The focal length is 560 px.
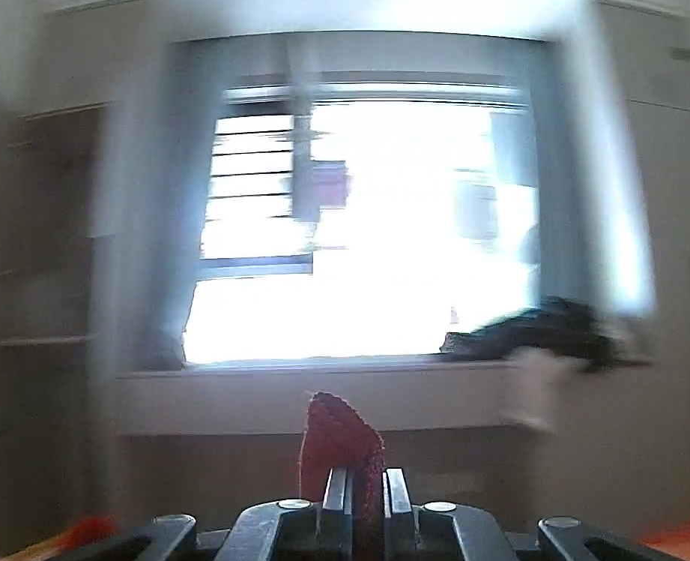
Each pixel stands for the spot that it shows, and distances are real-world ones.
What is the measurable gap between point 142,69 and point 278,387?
135.9 centimetres

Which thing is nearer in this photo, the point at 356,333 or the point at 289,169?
the point at 289,169

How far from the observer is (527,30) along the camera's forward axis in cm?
247.8

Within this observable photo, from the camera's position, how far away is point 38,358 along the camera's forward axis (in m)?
2.005

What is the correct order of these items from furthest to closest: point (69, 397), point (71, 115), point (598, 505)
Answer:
1. point (69, 397)
2. point (71, 115)
3. point (598, 505)

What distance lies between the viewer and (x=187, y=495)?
2.082 meters

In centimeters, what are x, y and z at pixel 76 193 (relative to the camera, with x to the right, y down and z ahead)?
(-125.6, -43.5, 241.0)

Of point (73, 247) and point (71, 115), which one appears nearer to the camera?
point (71, 115)

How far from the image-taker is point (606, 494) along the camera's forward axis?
5.362ft

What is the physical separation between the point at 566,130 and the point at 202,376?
6.302ft

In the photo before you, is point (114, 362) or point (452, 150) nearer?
point (114, 362)

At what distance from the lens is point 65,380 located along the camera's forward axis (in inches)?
87.99

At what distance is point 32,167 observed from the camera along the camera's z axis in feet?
6.769

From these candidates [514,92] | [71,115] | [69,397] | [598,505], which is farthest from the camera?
[514,92]

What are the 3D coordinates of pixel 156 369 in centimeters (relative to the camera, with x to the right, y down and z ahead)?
(-69.0, 31.1, 195.4)

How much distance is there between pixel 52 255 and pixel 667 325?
247.6 centimetres

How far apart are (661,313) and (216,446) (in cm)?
178.0

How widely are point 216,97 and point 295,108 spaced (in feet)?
1.888

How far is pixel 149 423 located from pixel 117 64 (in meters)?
1.406

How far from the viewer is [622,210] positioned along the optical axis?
78.01 inches

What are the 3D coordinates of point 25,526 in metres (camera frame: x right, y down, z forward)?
(-1.252, 0.902, 1.756)

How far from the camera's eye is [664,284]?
181.3cm

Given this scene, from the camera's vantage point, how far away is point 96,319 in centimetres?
156.6
